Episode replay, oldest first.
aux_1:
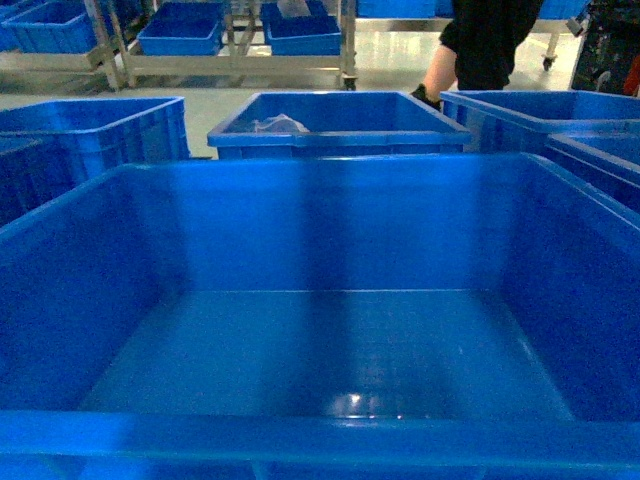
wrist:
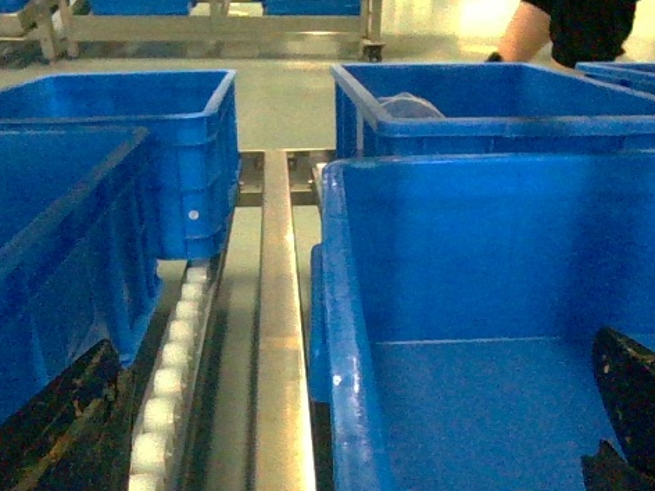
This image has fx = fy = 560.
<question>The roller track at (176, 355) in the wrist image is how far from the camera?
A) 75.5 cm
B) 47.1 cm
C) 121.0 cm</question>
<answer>B</answer>
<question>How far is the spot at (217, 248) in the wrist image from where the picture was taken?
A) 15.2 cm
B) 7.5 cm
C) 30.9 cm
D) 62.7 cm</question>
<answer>D</answer>
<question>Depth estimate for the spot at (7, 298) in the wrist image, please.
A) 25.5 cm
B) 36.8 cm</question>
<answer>A</answer>
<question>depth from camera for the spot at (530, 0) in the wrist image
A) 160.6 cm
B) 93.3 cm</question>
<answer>A</answer>
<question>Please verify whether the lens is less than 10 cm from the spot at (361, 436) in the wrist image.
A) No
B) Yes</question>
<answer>A</answer>
